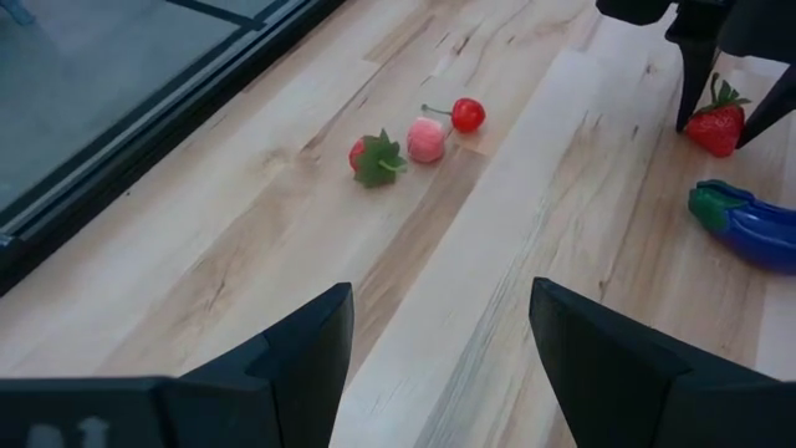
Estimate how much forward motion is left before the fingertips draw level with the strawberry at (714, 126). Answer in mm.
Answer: Roughly 180 mm
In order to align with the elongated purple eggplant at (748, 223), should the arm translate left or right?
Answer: Right
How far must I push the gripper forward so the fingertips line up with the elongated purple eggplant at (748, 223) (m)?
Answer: Roughly 0.114 m
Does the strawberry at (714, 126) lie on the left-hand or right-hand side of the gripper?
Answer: Right
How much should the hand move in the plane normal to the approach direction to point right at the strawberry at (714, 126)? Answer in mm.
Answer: Right: 200 mm; up: 28 mm
